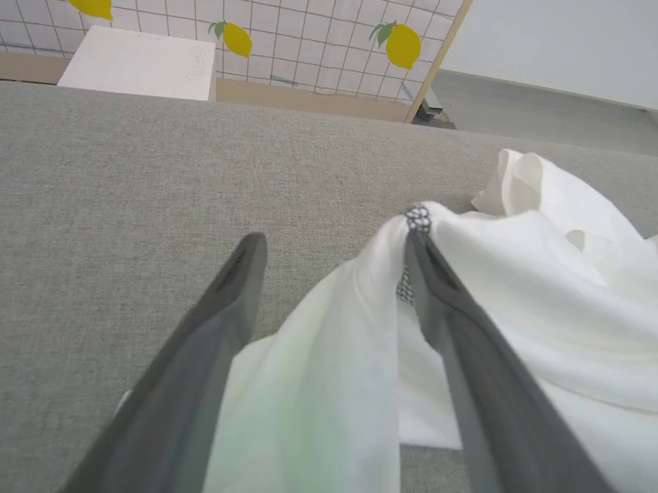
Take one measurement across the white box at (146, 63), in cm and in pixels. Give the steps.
Actual size ≈ 22.4 cm
Opposite edges: (73, 55), (213, 71)
Apparent size = sqrt((213 - 73)^2 + (71 - 55)^2) = 141 px
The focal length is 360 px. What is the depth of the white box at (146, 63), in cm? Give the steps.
Depth = focal length * actual size / apparent size = 360 * 22.4 / 141 = 57.2 cm
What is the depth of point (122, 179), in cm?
18.4
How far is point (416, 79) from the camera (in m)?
0.80
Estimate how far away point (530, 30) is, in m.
0.93
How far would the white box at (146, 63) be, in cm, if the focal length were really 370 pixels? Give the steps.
Depth = focal length * actual size / apparent size = 370 * 22.4 / 141 = 58.8 cm
